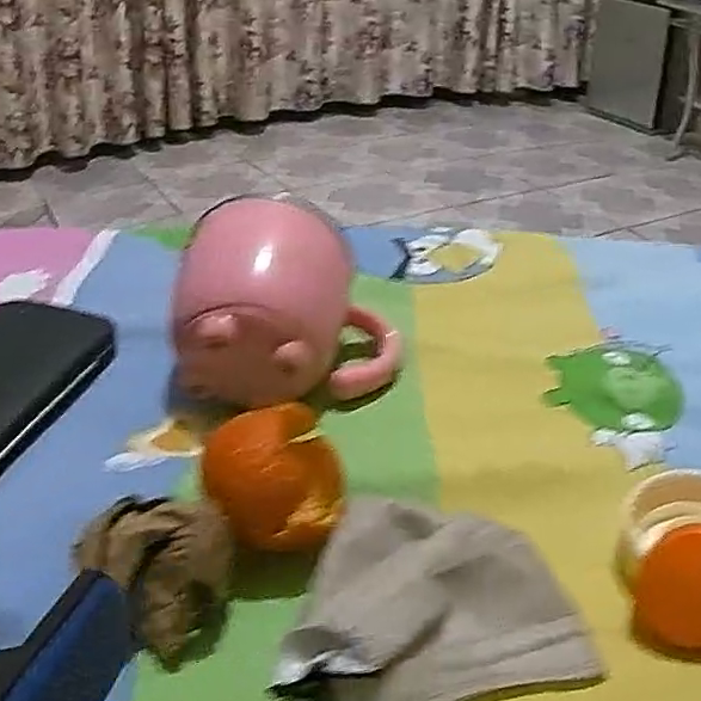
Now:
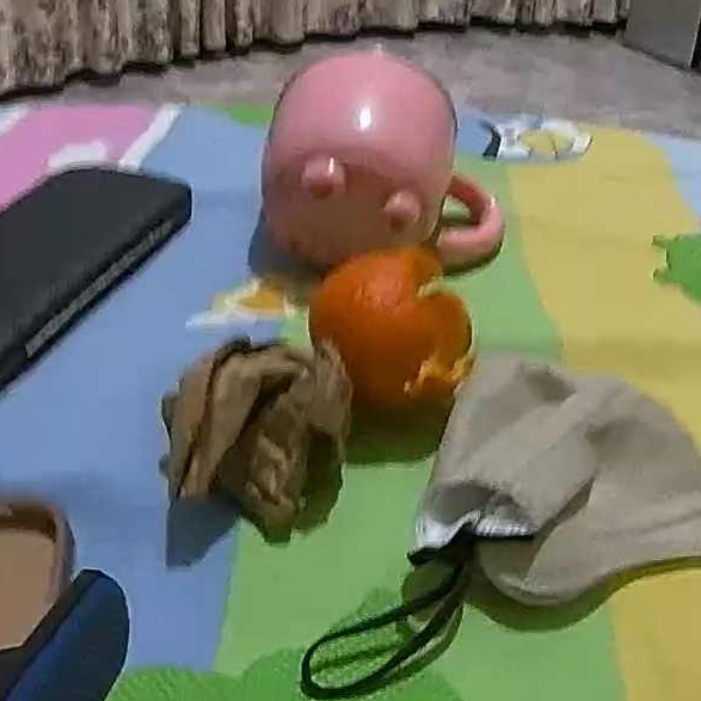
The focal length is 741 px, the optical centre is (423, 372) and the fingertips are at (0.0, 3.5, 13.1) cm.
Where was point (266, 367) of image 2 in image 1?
[150, 526]
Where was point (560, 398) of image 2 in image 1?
[423, 537]
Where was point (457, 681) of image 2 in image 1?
out of view
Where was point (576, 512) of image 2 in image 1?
[423, 647]
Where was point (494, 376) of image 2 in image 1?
[360, 521]
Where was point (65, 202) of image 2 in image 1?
[2, 340]
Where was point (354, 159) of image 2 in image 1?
[247, 310]
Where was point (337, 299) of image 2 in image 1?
[217, 456]
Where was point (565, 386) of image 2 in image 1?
[430, 525]
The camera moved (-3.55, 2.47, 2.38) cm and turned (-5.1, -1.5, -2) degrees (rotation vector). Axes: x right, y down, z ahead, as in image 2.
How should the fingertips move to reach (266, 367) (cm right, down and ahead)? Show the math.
In image 1: (150, 526)
Lens distortion: too large to triangulate
Estimated depth ≈ 18.2 cm
Right of the camera = (x − centre x) × depth / focal length = (266 − 423) × 18.2 / 741 = -3.9 cm
Down from the camera = (y − centre y) × depth / focal length = (367 − 372) × 18.2 / 741 = -0.1 cm
From the fingertips = (right, down, depth) − fingertips = (-3.9, -0.1, 18.2) − (0.0, 3.5, 13.1) = (-3.9, -3.6, 5.1) cm
Is that point where the fingertips would close? no
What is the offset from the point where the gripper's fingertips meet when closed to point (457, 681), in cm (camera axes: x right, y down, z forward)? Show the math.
In image 1: out of view, so can't triangulate
Estimated depth ≈ 15.9 cm
Right of the camera ≈ 0.8 cm
Down from the camera ≈ 7.1 cm
From the fingertips = (right, down, depth) − fingertips = (0.8, 7.1, 15.9) − (0.0, 3.5, 13.1) = (0.8, 3.6, 2.8) cm
Is that point where the fingertips would close? no
